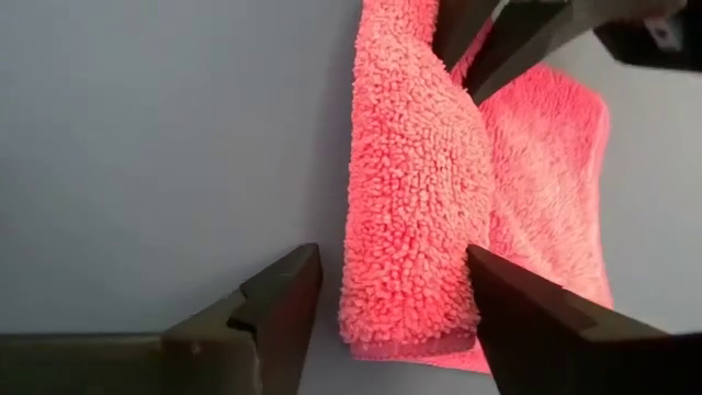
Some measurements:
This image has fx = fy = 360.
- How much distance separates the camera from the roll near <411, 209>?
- 0.098 meters
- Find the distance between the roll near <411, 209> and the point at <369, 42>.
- 0.060 meters
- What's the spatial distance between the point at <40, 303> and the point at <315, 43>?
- 0.124 meters
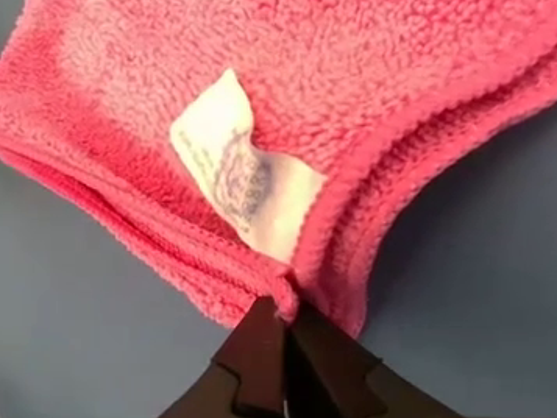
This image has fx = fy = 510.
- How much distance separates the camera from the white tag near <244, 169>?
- 0.121 meters
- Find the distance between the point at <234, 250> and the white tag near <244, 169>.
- 0.020 meters
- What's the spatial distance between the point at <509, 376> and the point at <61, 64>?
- 0.153 meters
